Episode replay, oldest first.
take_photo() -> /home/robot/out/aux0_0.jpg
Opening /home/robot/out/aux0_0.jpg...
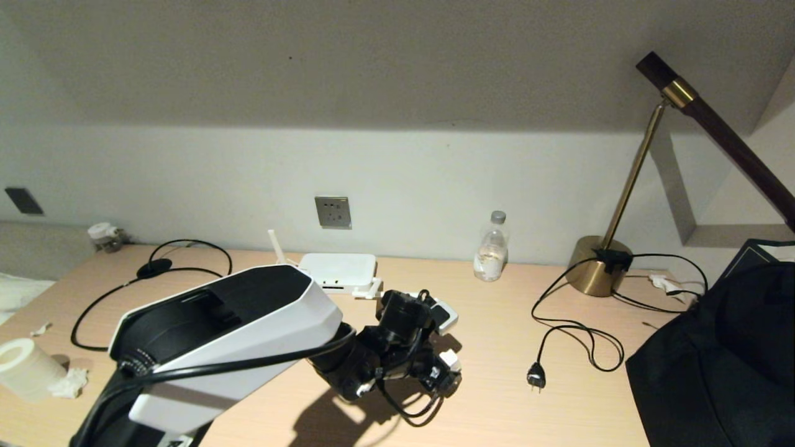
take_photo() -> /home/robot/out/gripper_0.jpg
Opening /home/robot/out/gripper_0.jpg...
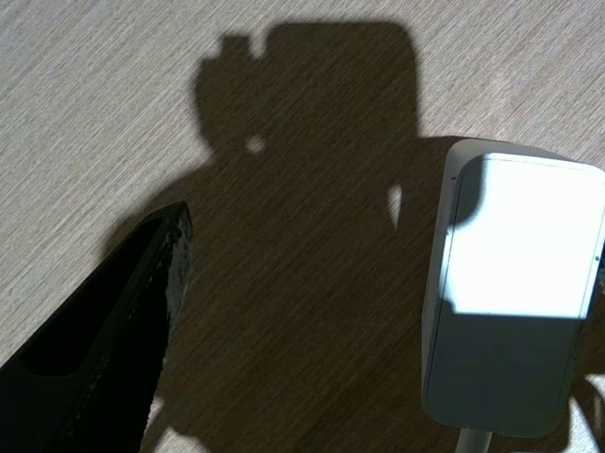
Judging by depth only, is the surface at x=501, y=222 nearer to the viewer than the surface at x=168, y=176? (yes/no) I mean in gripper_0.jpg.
Yes
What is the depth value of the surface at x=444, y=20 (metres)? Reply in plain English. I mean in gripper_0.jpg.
0.157 m, roughly.
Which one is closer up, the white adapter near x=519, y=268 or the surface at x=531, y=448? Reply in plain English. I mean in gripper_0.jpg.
That's the white adapter near x=519, y=268.
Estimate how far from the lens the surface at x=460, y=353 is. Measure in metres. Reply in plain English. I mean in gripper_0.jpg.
Looks like 0.097 m.
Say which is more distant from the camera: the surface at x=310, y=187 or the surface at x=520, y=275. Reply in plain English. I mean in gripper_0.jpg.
The surface at x=310, y=187, it's more distant.
